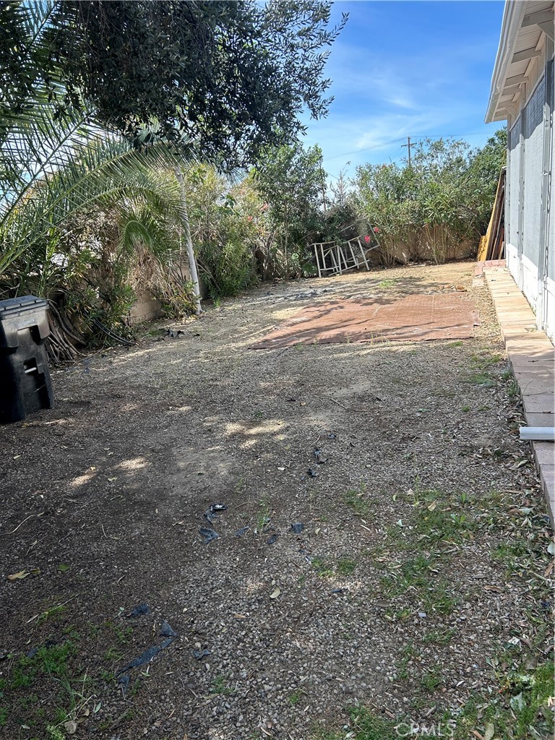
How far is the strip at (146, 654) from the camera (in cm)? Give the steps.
Opposite edges: (124, 672), (169, 637)
True size ≈ 20.3 cm
Size in the image = √((169 - 124)² + (672 - 637)²) = 57 px
Focal length ≈ 560 px
Depth = focal length × true size / size in the image = 560 × 20.3 / 57 = 199.4 cm
